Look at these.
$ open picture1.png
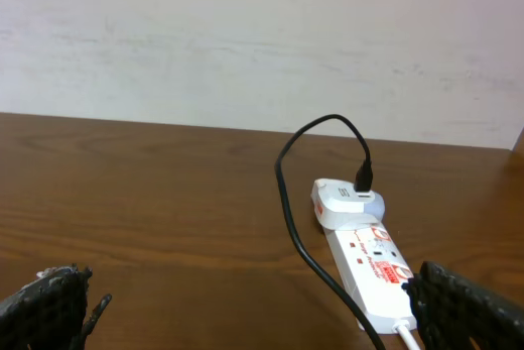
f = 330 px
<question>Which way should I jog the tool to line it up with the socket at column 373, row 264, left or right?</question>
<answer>right</answer>
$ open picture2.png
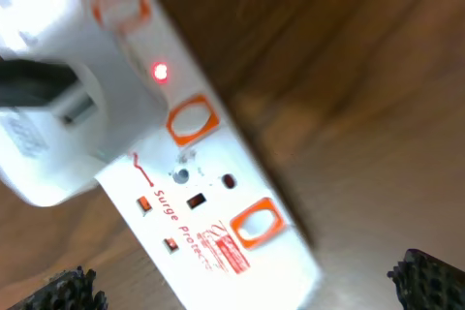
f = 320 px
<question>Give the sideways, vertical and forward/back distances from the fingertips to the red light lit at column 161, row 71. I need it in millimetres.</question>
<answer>31 to the left, 55 up, 68 forward</answer>
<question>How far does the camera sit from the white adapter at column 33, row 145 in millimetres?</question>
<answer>108</answer>
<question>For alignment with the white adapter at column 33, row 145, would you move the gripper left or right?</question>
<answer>left</answer>
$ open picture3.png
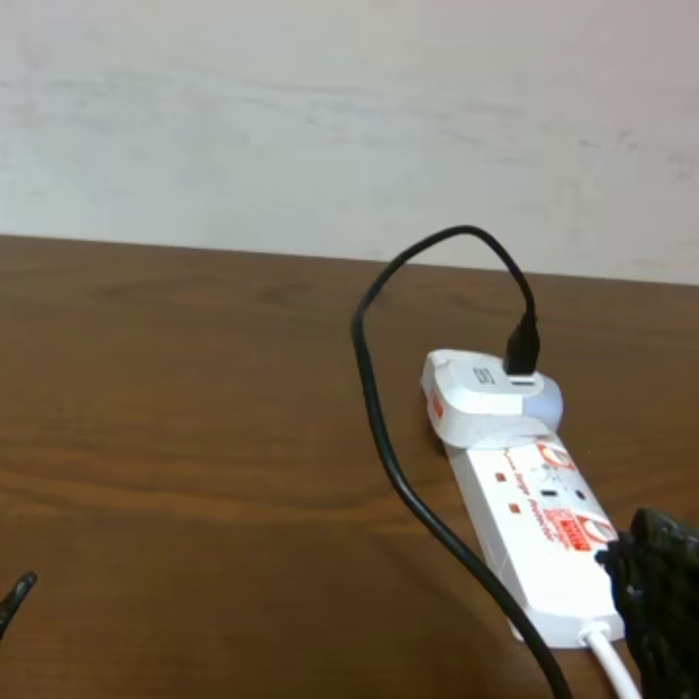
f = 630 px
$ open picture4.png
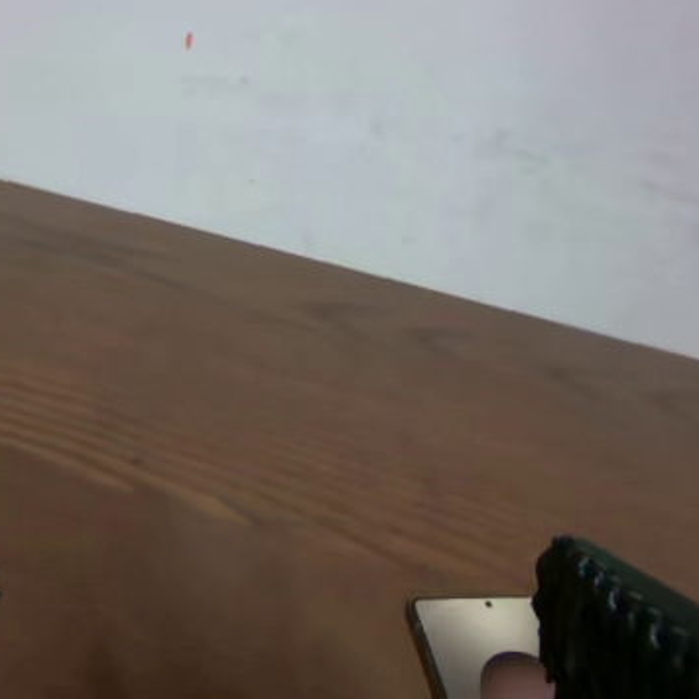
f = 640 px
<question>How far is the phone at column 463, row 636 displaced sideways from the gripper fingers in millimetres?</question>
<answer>87 to the right</answer>
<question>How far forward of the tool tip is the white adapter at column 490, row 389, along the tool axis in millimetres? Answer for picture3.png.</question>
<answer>234</answer>
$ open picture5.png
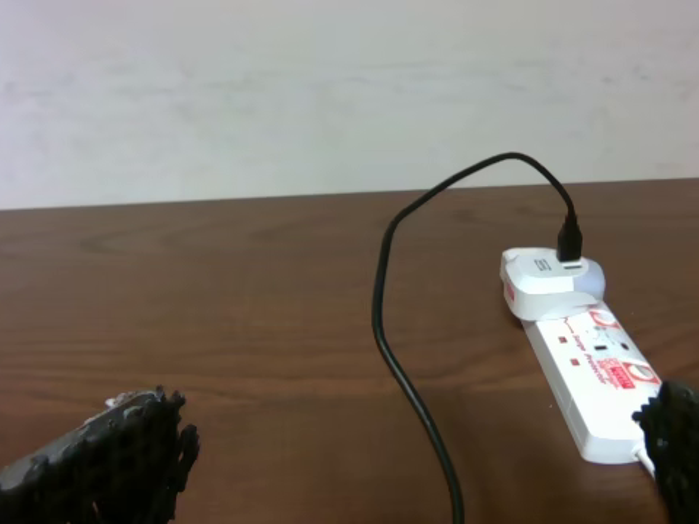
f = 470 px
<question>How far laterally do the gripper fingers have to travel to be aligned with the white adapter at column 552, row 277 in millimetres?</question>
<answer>104 to the right</answer>
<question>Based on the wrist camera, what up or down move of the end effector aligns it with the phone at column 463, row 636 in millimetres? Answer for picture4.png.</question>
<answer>165 down</answer>
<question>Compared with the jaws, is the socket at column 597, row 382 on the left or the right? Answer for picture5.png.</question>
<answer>right</answer>
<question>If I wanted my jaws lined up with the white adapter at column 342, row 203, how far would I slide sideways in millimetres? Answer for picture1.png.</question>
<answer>103 to the right</answer>
